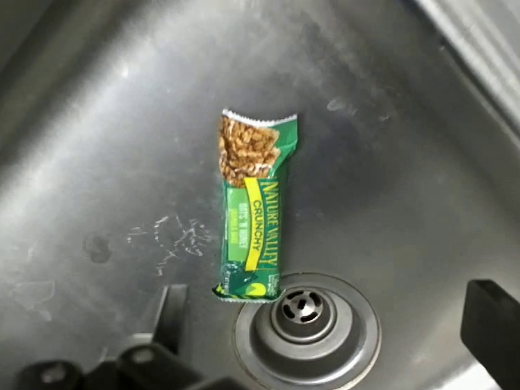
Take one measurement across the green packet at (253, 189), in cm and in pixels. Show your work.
Actual size ≈ 12.8 cm
Endpoints: (245, 301), (259, 121)
Apparent size = √((259 − 245)² + (301 − 121)²) = 181 px
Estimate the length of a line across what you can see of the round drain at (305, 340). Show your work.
Actual size ≈ 11.4 cm
Endpoints: (252, 378), (365, 299)
Apparent size = √((365 − 252)² + (378 − 299)²) = 138 px
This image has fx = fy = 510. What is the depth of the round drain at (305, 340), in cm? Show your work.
Depth = focal length × actual size / apparent size = 510 × 11.4 / 138 = 42.1 cm
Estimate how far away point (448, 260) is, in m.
0.361
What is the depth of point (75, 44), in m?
0.311
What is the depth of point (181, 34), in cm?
31.1
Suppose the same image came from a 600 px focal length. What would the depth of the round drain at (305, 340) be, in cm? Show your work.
Depth = focal length × actual size / apparent size = 600 × 11.4 / 138 = 49.6 cm
